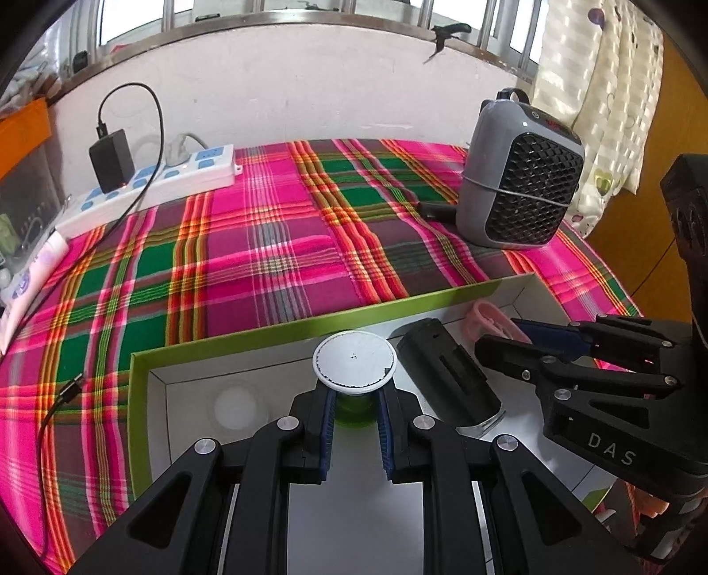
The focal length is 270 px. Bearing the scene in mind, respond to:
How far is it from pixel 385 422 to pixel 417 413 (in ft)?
0.04

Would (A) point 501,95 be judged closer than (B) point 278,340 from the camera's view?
No

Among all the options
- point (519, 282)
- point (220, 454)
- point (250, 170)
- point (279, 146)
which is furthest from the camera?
point (279, 146)

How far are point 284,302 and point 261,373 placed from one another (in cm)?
4.8

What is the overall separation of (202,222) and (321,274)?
0.12 metres

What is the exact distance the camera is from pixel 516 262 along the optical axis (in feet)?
0.69

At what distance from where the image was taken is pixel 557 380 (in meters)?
0.08

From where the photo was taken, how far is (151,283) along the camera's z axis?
0.523 ft

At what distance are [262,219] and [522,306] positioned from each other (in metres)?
0.22

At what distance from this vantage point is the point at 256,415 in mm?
118

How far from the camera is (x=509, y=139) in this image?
5.55 inches

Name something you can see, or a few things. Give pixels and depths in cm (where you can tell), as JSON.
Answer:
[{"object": "curtain", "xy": [598, 102]}, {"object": "shallow green-edged box", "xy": [310, 321], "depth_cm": 11.6}, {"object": "white power strip", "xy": [151, 190], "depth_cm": 21.0}, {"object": "grey fan heater", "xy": [520, 186], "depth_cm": 16.3}, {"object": "pink curved clip", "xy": [487, 315], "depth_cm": 14.9}]

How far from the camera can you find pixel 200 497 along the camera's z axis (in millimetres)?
44

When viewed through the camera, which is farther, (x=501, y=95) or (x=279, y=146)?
(x=279, y=146)

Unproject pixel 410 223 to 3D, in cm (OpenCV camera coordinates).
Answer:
(4.9, -6.8, 22.7)

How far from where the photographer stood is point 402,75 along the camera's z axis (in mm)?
339

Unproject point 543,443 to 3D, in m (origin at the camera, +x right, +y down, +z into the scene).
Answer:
(0.112, 0.085, 0.116)

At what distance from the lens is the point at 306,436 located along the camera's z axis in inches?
2.94
